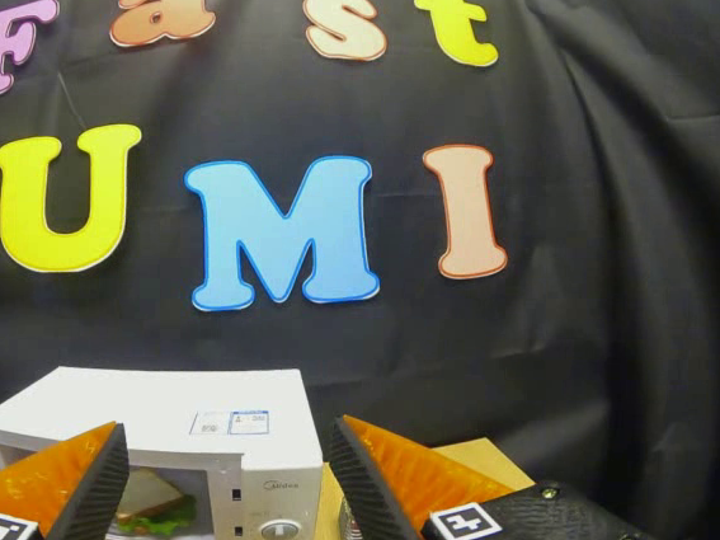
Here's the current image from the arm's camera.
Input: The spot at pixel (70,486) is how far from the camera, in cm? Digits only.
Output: 8.1
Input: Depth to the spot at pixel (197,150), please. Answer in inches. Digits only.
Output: 26.1
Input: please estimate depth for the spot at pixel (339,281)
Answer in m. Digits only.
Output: 0.754
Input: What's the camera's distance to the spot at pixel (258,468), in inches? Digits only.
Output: 12.9
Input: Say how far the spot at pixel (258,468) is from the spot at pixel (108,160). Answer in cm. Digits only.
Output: 62.0
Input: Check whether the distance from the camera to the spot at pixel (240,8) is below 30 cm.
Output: no
